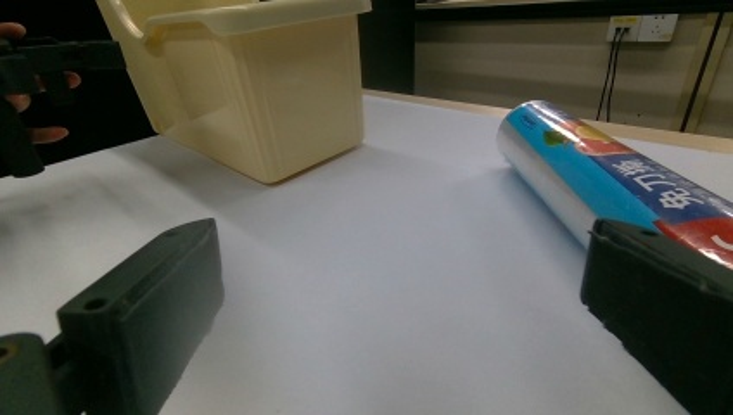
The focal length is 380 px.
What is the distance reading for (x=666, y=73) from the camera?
1.15 metres

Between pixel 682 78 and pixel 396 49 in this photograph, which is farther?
pixel 396 49

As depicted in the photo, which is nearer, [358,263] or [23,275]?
[358,263]

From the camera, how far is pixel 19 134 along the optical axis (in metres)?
0.29

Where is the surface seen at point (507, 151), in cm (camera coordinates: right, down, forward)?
(11.7, -4.7, 30.9)

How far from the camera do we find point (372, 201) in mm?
317

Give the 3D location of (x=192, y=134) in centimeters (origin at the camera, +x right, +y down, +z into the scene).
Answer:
(-20.3, -8.8, 44.1)

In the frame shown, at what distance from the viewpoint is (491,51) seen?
1.48m

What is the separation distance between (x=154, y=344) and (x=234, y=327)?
0.16 m

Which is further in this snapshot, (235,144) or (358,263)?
(235,144)

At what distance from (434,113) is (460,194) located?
0.719ft

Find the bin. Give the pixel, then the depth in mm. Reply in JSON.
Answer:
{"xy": [261, 78], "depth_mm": 307}

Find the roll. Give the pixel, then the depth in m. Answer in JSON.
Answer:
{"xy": [607, 182], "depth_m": 0.200}

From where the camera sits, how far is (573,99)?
4.456ft

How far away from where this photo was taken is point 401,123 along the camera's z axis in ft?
1.56

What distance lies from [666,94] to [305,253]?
1.40 metres

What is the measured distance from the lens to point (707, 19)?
40.84 inches

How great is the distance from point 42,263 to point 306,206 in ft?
0.68

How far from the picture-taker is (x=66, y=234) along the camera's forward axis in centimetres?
32.4
